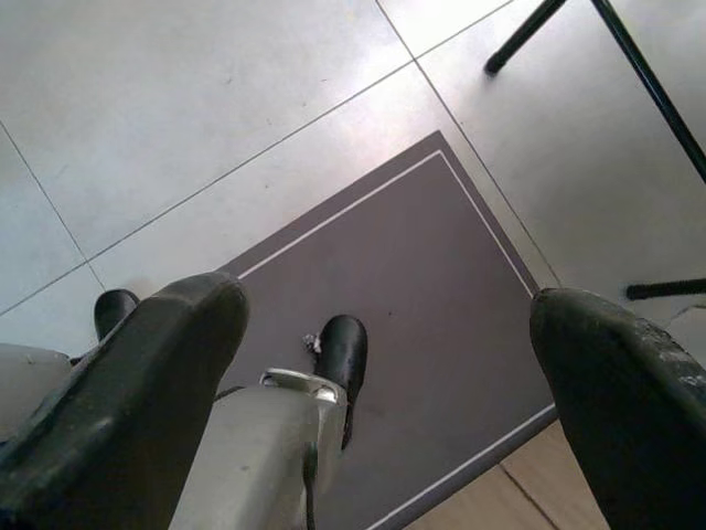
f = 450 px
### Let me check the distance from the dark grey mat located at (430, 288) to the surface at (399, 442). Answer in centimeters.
About 23 cm.

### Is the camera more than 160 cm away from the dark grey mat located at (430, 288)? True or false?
False.

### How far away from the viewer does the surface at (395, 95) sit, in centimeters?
About 67 cm.

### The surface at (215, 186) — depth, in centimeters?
About 66 cm.

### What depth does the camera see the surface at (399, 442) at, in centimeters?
About 66 cm.

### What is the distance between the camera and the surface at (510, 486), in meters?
About 0.60 m.

